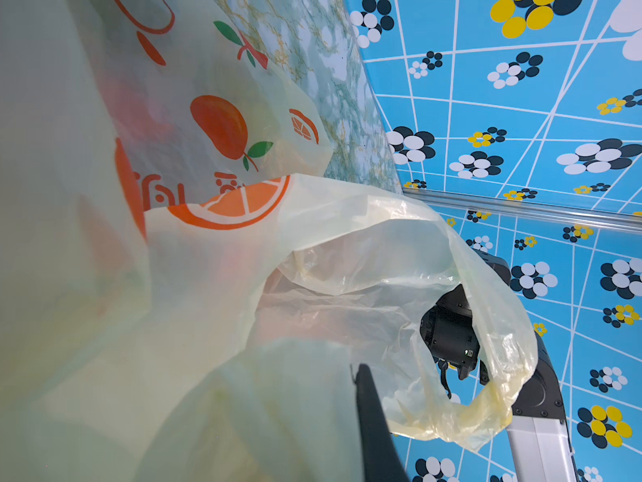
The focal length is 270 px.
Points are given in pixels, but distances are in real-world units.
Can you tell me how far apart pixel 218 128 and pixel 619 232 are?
0.992 meters

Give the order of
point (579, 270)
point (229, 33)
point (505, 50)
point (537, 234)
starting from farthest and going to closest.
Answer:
point (537, 234), point (579, 270), point (505, 50), point (229, 33)

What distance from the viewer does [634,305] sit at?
0.592 m

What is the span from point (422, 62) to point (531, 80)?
19.8cm

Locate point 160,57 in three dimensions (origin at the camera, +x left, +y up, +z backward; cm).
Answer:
(9.6, 10.4, -17.1)

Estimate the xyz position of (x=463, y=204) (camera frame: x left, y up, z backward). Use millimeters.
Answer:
(-471, 112, -833)

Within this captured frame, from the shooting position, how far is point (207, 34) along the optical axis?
188 millimetres

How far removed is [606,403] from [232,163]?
91.6 cm

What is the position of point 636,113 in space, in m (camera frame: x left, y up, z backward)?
(-0.565, 0.211, -0.402)

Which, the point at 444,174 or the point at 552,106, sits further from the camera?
the point at 444,174

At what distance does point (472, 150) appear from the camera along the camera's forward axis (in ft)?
2.089

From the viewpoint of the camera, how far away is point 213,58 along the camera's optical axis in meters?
0.192

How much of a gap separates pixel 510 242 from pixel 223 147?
851mm

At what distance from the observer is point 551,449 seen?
257mm

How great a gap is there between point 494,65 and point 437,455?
2.809 ft

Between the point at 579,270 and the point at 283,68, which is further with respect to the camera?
the point at 579,270

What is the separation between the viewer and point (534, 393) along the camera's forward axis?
26.4 cm

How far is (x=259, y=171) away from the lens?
0.227 metres

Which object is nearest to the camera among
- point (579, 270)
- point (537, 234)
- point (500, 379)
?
point (500, 379)

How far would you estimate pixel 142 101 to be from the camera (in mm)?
167

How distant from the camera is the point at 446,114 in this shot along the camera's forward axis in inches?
22.41

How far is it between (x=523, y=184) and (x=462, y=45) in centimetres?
43.9

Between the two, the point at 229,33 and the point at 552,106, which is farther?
the point at 552,106
